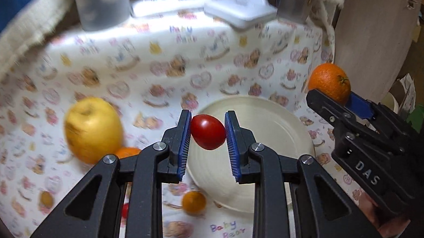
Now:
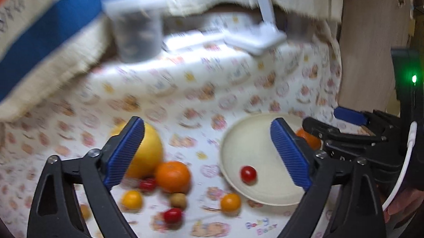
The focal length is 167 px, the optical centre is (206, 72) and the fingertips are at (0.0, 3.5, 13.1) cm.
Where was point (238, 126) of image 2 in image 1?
[210, 109]
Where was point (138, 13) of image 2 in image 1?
out of view
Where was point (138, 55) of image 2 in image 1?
[99, 21]
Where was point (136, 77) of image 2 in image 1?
[93, 48]
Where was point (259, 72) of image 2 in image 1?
[241, 48]
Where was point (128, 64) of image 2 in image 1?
[88, 32]
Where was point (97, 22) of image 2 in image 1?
out of view
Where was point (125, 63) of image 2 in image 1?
[85, 31]
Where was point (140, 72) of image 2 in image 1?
[98, 41]
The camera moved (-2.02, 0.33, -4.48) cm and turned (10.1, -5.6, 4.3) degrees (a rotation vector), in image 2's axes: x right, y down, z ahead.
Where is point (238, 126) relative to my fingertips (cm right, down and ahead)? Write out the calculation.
In image 1: (210, 109)
Lens distortion: too large to triangulate
Estimated depth ≈ 29.0 cm
Right of the camera ≈ 5.9 cm
Down from the camera ≈ 10.0 cm
Offset = (right, down, depth) − fingertips = (5.9, 10.0, 29.0) − (0.0, 3.5, 13.1) = (5.9, 6.5, 15.9) cm
Would the fingertips close on that exact spot? no
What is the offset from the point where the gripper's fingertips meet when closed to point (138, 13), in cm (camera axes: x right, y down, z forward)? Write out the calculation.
In image 1: out of view, so can't triangulate
Estimated depth ≈ 21.1 cm
Right of the camera ≈ -9.4 cm
Down from the camera ≈ -8.3 cm
Offset = (right, down, depth) − fingertips = (-9.4, -8.3, 21.1) − (0.0, 3.5, 13.1) = (-9.4, -11.8, 8.0) cm
Would the fingertips close on that exact spot? no
